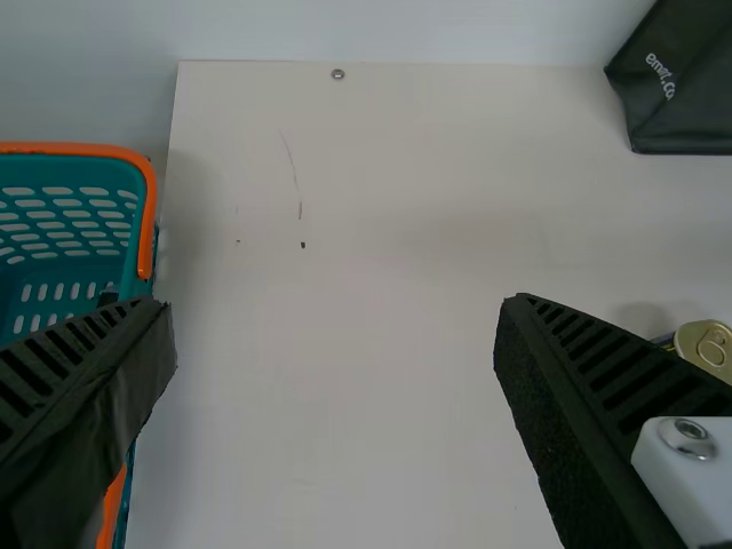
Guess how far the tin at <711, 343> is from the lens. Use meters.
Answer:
0.338 m
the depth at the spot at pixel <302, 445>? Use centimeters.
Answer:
34.1 cm
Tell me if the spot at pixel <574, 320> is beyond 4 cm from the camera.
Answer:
Yes
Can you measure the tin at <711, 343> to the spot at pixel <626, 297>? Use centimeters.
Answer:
8.3 cm
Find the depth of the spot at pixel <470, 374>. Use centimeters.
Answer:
37.3 cm
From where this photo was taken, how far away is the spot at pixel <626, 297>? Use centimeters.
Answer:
41.2 cm
